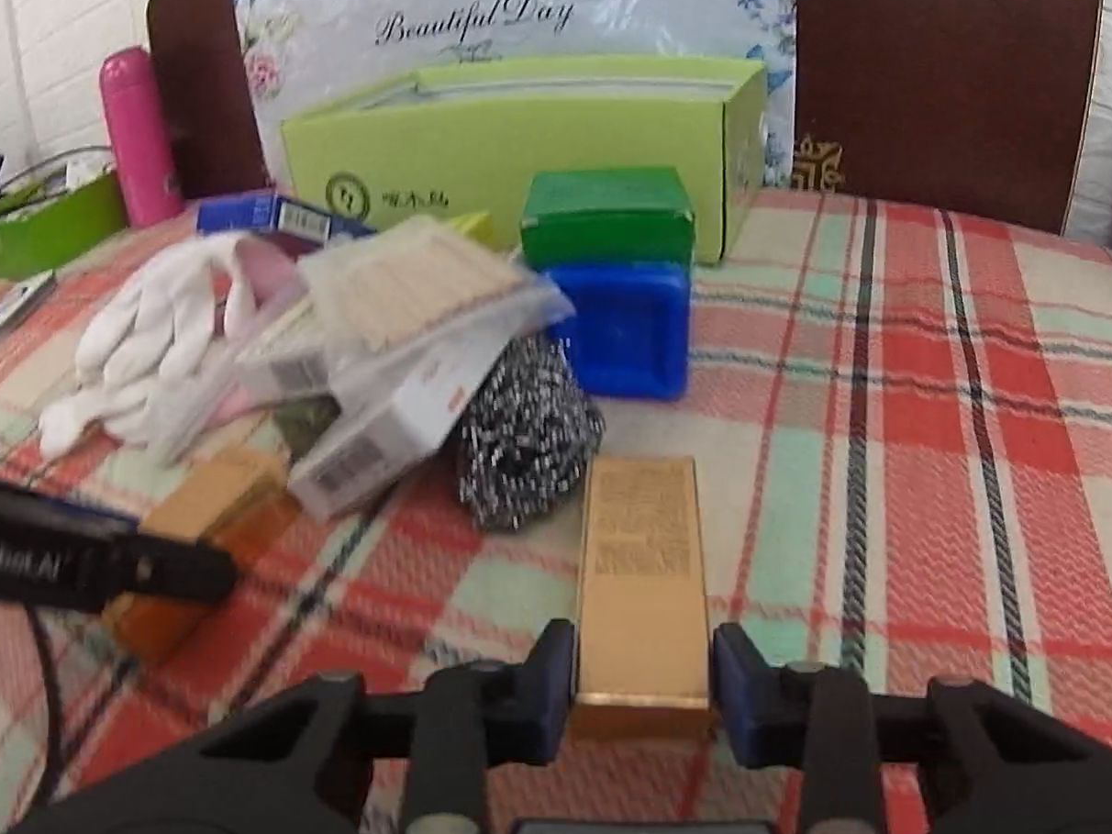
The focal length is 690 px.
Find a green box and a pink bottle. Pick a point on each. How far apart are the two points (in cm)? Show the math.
Green box: pixel (631, 213), depth ≈ 22.4 cm
Pink bottle: pixel (127, 76), depth ≈ 44.2 cm
Difference in the image plane ≈ 58.5 cm
Depth difference = 44.2 - 22.4 = 21.8 cm
Distance = √(difference in the image plane² + depth difference²) = √(58.5² + 21.8²) = 62.4 cm
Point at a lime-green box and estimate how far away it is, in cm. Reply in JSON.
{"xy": [458, 139], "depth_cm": 32.6}
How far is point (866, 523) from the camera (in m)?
0.212
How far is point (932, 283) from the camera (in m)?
0.329
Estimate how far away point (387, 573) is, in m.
0.197
